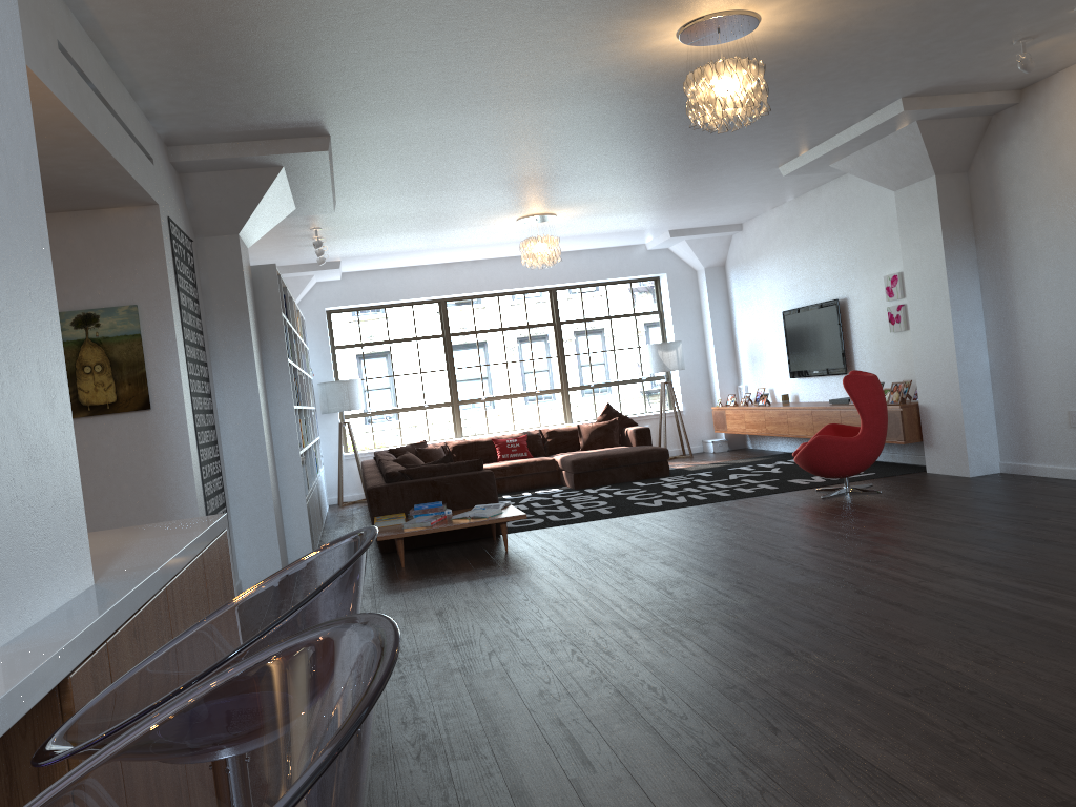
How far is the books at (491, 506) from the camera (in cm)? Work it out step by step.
Edges: (472, 509), (510, 504)
Physical size ≈ 30.7 cm
Size in pixels = √((510 − 472)² + (509 − 504)²) = 38 px
Focal length ≈ 930 px
Depth = focal length × physical size ÷ size in pixels = 930 × 30.7 ÷ 38 = 751.3 cm
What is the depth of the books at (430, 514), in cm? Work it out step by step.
Edges: (408, 516), (451, 510)
Physical size ≈ 34.7 cm
Size in pixels = √((451 − 408)² + (516 − 510)²) = 43 px
Depth = focal length × physical size ÷ size in pixels = 930 × 34.7 ÷ 43 = 750.5 cm
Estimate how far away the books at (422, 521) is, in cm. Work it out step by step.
Edges: (403, 524), (446, 518)
Physical size ≈ 33.0 cm
Size in pixels = √((446 − 403)² + (524 − 518)²) = 43 px
Depth = focal length × physical size ÷ size in pixels = 930 × 33.0 ÷ 43 = 713.7 cm
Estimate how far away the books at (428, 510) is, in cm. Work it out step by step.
Edges: (409, 513), (447, 508)
Physical size ≈ 30.4 cm
Size in pixels = √((447 − 409)² + (513 − 508)²) = 38 px
Depth = focal length × physical size ÷ size in pixels = 930 × 30.4 ÷ 38 = 744.0 cm
